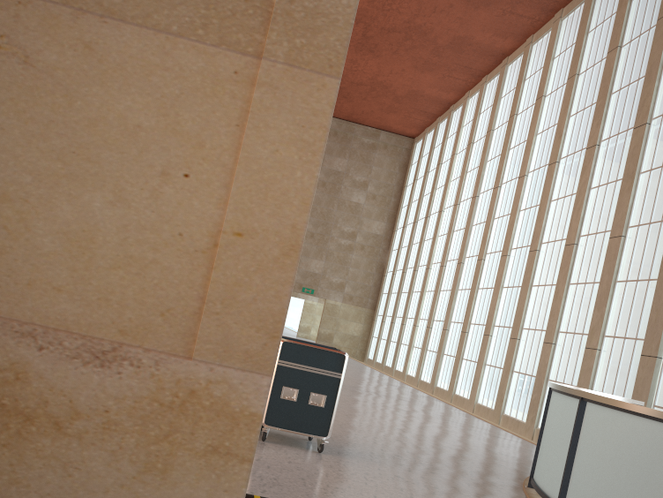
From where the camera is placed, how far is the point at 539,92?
34.6 meters

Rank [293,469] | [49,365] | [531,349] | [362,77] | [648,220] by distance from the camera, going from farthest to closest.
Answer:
[362,77]
[531,349]
[648,220]
[293,469]
[49,365]

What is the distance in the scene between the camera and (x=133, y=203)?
17.0ft

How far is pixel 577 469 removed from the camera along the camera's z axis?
392 inches

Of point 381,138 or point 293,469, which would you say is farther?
point 381,138

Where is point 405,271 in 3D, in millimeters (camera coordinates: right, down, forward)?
(4987, 1537, 52837)

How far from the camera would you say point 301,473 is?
31.2 ft

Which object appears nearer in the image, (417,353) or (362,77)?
(417,353)

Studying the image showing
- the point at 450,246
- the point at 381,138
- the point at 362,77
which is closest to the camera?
the point at 450,246

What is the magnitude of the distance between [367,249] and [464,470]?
47.4 m

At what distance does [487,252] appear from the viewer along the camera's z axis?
36.5 meters

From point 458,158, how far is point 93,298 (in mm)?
42587

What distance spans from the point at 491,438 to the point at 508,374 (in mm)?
10773

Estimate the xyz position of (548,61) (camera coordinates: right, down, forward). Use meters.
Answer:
(9.38, -8.05, 34.31)

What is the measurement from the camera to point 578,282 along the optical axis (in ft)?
85.1

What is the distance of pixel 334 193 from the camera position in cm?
6014

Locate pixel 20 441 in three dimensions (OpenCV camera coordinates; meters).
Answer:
(-2.01, 1.24, 4.97)

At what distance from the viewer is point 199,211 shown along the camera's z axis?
5.24 meters

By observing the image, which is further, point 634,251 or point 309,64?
point 634,251

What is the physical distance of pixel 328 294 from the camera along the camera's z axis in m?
59.6

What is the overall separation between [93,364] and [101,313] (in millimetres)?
339

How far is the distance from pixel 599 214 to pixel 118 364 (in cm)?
2319

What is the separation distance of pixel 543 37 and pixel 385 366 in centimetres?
2406
